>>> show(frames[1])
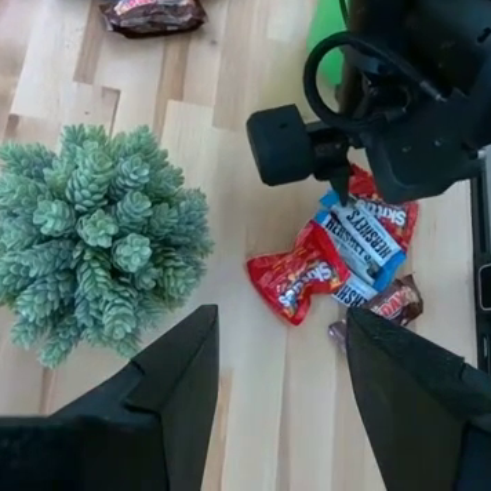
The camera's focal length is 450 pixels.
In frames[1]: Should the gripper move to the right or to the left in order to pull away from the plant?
Right
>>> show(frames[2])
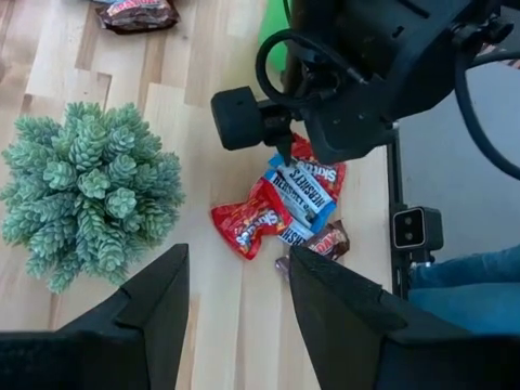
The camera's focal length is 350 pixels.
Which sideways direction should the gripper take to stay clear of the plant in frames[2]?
Right
